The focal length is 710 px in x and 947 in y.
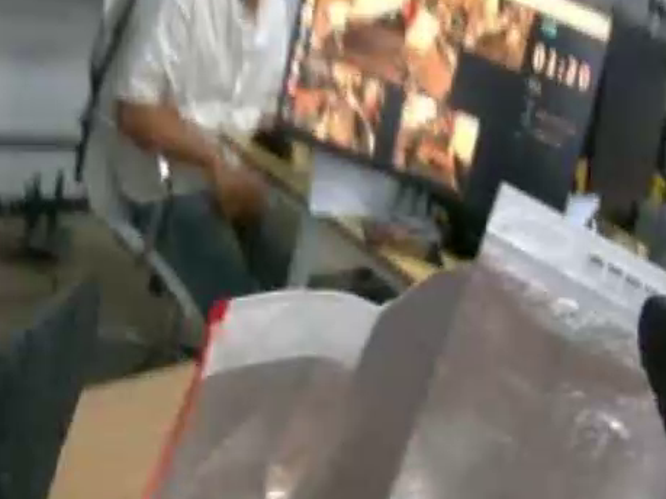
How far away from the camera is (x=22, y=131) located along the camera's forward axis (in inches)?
106.88

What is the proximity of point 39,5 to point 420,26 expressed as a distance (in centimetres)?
181.4

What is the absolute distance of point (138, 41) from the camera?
1777mm

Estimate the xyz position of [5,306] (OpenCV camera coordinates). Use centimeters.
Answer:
(-111.5, 14.5, 231.7)

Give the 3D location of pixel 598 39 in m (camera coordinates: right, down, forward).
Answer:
(0.511, -0.302, 1.379)

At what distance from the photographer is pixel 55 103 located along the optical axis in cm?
277.9

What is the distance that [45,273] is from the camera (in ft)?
8.440

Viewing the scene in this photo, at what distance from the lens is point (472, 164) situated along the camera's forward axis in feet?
4.631

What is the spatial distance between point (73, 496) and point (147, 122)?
3.956 feet

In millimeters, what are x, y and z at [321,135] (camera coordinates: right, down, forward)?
(-24, -168, 1393)

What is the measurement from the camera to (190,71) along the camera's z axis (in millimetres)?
1798

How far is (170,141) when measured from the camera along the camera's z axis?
1.715m

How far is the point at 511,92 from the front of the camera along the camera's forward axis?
139.1cm

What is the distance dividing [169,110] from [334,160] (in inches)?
21.16

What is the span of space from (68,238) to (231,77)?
51.16 inches

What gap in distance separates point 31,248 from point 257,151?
131.6 centimetres

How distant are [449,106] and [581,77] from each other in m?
0.258

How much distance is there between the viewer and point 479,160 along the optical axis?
4.629 feet
